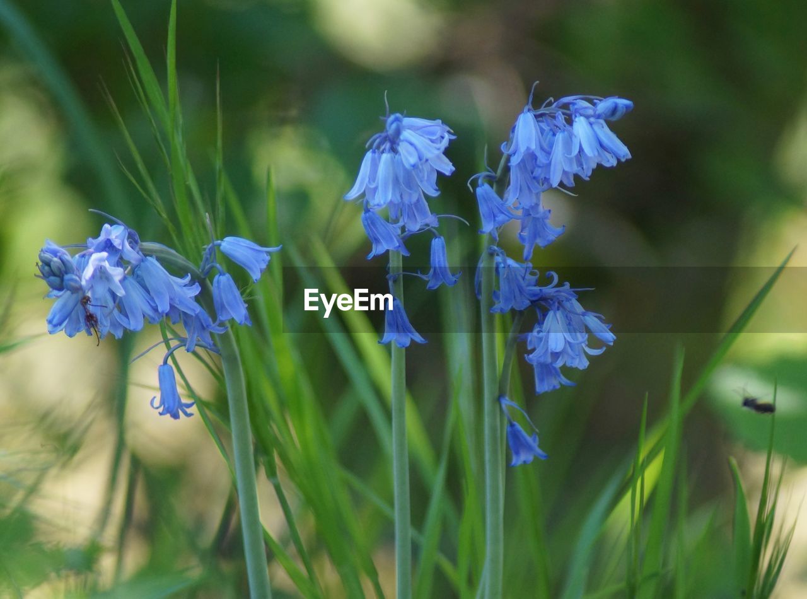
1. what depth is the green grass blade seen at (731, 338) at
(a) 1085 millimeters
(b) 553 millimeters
(b) 553 millimeters
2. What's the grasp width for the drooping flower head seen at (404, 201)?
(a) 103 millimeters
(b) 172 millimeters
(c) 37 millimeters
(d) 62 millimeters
(c) 37 millimeters
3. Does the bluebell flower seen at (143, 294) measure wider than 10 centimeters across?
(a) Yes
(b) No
(b) No
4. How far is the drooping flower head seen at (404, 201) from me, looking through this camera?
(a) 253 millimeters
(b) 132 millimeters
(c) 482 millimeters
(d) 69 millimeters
(c) 482 millimeters
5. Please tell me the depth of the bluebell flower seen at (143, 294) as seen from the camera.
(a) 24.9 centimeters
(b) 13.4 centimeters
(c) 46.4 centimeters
(c) 46.4 centimeters
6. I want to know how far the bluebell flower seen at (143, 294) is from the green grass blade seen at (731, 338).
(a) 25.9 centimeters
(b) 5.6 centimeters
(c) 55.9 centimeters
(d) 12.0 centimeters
(a) 25.9 centimeters
